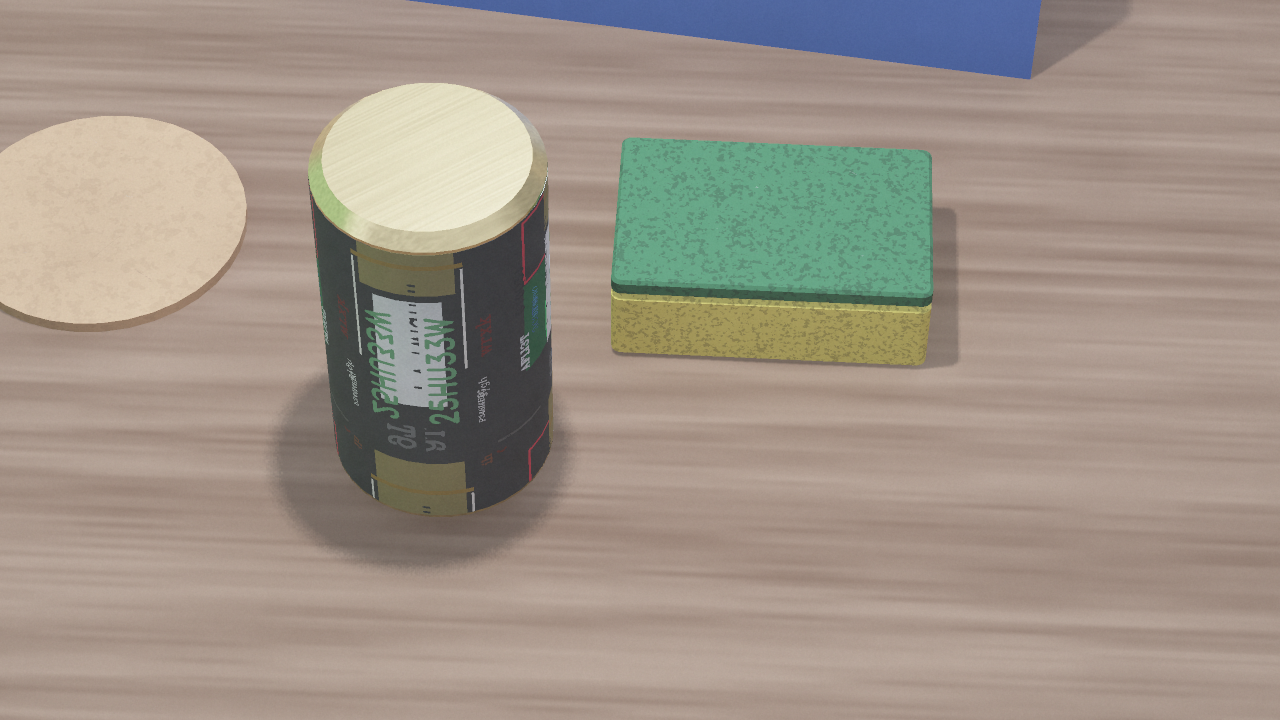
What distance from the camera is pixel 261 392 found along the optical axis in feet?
3.15

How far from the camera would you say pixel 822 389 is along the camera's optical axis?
0.96 meters

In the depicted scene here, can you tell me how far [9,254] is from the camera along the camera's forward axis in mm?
991

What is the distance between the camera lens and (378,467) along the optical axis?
0.91 meters

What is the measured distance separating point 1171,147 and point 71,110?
0.37m

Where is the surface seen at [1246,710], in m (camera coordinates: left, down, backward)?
(-0.172, 0.099, -0.883)

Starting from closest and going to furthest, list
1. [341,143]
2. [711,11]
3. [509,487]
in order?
[341,143]
[509,487]
[711,11]

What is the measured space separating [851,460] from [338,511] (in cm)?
15.5

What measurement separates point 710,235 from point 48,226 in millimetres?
216

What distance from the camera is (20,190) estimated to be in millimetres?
1010

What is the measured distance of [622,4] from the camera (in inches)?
41.79

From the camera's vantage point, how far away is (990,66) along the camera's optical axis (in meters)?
1.05

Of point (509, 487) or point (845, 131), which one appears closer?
point (509, 487)

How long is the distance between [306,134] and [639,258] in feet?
0.48

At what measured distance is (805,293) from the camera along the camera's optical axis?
94.4 centimetres

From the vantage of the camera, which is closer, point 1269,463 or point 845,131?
point 1269,463

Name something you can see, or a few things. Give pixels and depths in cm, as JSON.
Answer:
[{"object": "can", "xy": [435, 296], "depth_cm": 85.0}, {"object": "coaster", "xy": [114, 223], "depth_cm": 100.1}]

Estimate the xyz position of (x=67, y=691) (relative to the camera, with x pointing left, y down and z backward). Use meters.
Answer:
(0.163, 0.094, -0.884)
